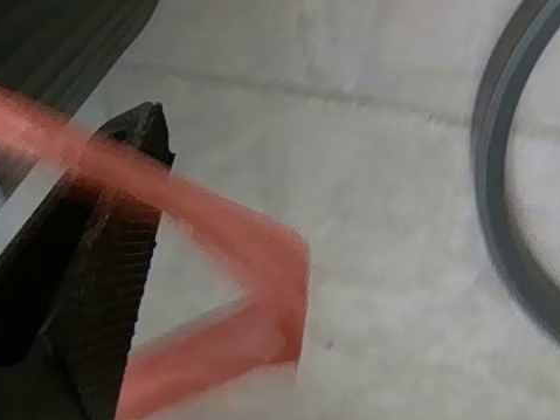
Prompt: Report the point-to-point distance between pixel <512, 36> and pixel <416, 122>. In centimeters, please.
Response: roughly 5.6 cm

Prompt: How far does pixel <512, 36> lie from the point of view of this shot? In centimeters, please.
Response: roughly 27.6 cm

Prompt: Which of pixel <414, 108> and pixel <395, 307> is at the front, depth-wise?
Response: pixel <414, 108>

